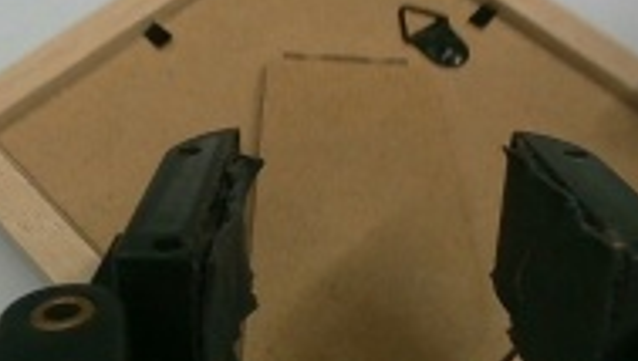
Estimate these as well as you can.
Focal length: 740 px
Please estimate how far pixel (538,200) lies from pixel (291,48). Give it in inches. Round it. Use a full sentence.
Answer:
The distance separating pixel (538,200) and pixel (291,48) is roughly 3in.
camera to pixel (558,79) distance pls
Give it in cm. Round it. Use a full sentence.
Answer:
The range from the camera to pixel (558,79) is 16cm.
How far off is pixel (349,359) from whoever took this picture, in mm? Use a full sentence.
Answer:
Relative to the camera, pixel (349,359) sits at a depth of 123mm.
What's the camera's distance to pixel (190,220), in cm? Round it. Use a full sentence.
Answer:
In camera coordinates, pixel (190,220) has a depth of 8cm.
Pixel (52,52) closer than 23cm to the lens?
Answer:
Yep
